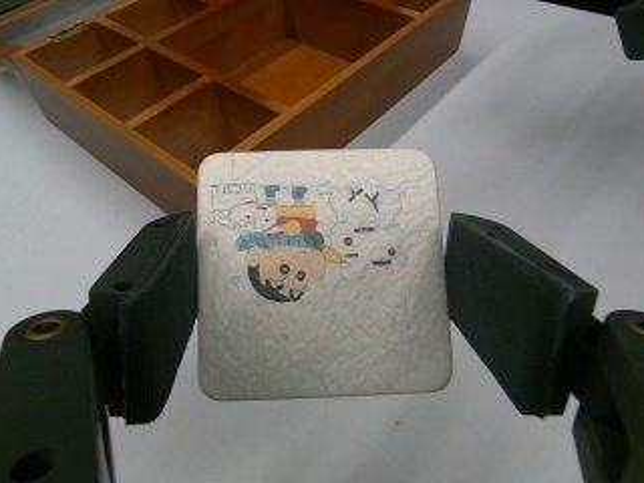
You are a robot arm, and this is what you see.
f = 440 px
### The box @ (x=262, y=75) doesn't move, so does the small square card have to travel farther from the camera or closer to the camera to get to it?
Farther.

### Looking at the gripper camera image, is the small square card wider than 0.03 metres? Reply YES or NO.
YES.

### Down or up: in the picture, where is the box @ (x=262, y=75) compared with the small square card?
Up.

